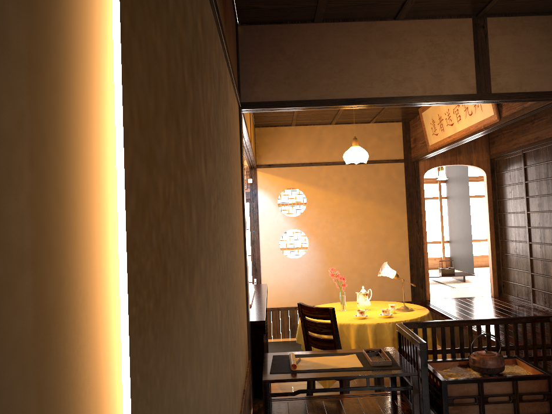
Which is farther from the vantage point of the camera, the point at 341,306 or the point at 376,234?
the point at 376,234

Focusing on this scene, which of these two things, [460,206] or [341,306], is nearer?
[341,306]

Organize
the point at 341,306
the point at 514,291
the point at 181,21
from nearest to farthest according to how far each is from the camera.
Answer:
the point at 181,21 → the point at 341,306 → the point at 514,291

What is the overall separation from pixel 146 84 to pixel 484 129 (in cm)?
468

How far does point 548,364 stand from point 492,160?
13.2ft

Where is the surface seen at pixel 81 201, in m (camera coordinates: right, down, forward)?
(-0.25, -0.01, 0.68)

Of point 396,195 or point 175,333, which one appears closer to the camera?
point 175,333

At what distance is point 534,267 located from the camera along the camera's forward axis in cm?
641

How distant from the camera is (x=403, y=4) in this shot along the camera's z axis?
3358 mm

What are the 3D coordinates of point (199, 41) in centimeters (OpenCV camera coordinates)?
(-22, -47, 147)

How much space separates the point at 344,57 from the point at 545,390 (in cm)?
242

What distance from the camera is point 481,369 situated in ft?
9.85

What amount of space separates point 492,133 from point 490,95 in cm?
413

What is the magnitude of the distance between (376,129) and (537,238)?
259cm

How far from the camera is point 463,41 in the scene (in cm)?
360

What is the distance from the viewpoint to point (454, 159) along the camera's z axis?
7.48 meters

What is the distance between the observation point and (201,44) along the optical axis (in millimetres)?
1540

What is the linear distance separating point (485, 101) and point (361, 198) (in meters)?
3.88

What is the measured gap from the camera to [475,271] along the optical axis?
10.9 m

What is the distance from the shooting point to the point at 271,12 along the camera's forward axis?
3.41 meters

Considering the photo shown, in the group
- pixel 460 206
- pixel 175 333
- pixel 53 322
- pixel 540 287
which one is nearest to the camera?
pixel 53 322

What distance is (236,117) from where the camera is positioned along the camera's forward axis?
125 inches

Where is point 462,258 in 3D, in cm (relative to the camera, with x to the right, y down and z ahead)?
(395, 108, 1092)
